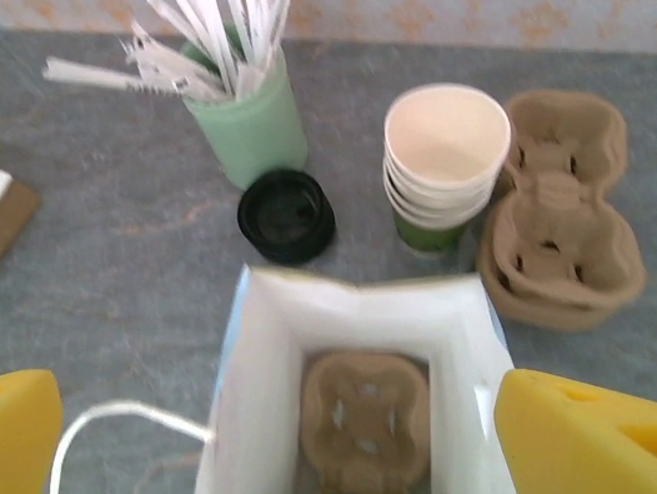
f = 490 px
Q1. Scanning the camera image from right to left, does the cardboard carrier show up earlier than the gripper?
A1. yes

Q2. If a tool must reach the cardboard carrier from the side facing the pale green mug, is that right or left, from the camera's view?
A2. left

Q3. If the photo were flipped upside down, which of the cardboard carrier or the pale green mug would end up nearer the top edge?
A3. the cardboard carrier

